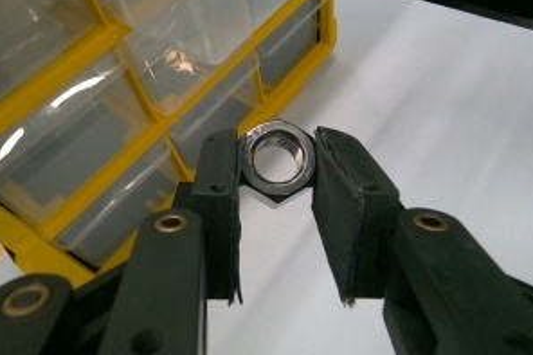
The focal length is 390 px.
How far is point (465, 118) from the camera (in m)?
0.41
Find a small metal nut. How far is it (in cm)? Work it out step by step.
Pixel: (274, 134)
Opposite edges: (278, 119), (278, 202)
Size in the image = 202 - 119 = 83 px
Physical size ≈ 2.0 cm
Depth = focal length × physical size / size in the image = 390 × 2.0 / 83 = 9.4 cm
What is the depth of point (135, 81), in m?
0.28
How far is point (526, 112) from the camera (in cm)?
40.1
